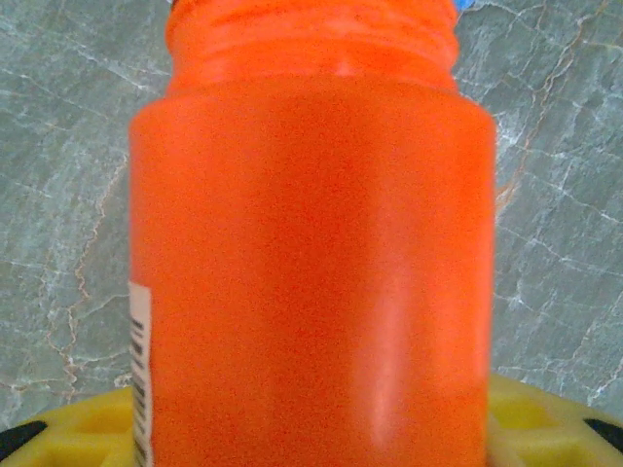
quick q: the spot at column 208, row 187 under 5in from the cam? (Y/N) Y
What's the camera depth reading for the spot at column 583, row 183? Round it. Maybe 5in.
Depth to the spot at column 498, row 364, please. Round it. Around 5in.
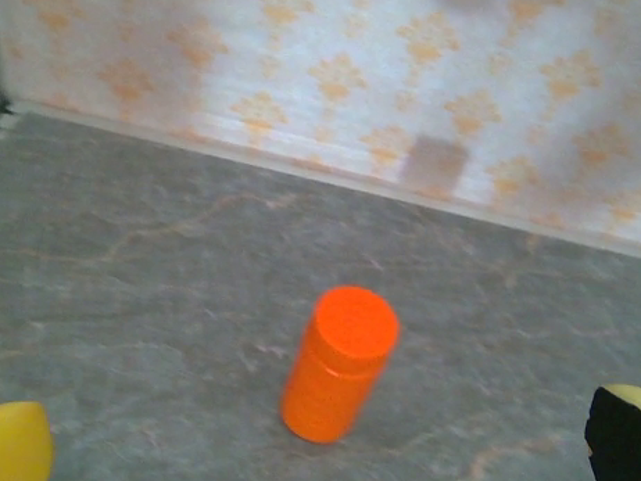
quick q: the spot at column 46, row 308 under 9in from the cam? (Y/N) N
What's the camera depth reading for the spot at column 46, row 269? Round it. Maybe 17in.
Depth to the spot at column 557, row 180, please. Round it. Around 24in.
